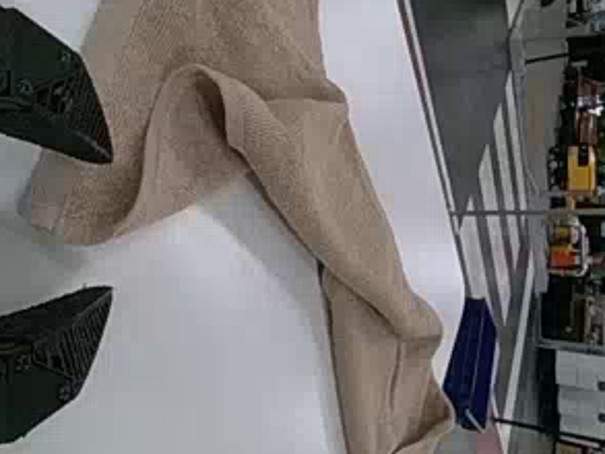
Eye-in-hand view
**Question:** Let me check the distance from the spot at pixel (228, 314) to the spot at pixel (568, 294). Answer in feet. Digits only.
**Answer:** 31.0

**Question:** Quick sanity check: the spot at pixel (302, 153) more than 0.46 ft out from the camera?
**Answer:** Yes.

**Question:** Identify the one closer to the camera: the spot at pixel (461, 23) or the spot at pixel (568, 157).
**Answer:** spot at pixel (461, 23)

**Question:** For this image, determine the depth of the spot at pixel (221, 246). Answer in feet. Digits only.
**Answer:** 0.9

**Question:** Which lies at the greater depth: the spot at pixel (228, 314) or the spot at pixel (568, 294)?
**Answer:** spot at pixel (568, 294)

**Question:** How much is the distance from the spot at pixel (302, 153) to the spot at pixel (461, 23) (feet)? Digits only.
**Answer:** 14.2

